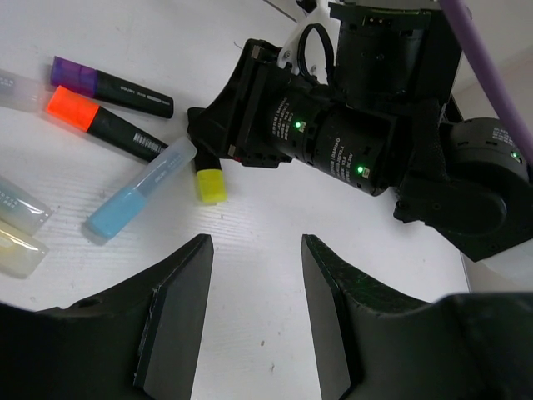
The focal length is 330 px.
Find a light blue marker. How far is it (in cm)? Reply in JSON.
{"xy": [122, 207], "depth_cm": 26.1}
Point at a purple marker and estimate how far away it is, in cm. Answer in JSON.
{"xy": [86, 81], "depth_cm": 27.3}
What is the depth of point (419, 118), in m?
0.184
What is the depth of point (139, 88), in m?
0.305
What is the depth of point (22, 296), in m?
0.219
